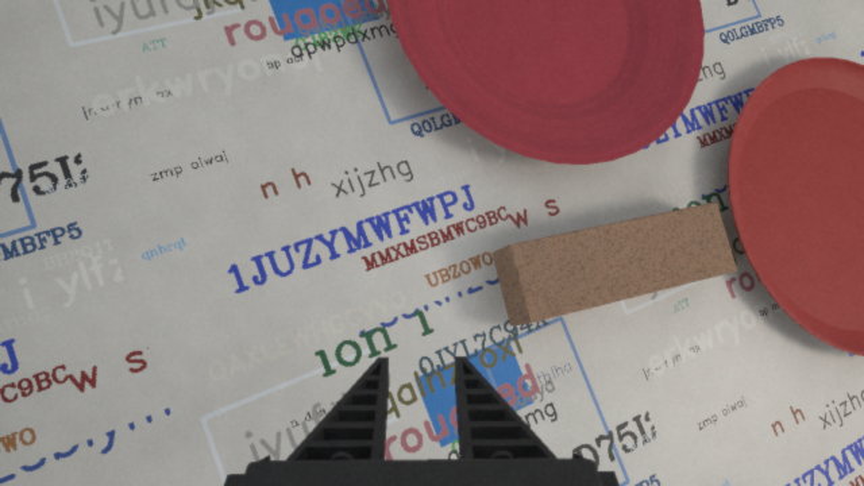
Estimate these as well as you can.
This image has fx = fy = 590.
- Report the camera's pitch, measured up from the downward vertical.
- 18 deg
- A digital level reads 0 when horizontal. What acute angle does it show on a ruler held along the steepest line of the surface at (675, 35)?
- 24 deg
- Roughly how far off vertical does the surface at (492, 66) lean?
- 89 deg
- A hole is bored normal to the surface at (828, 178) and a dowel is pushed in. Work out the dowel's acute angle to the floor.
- 90 deg
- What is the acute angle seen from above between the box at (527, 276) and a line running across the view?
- 14 deg
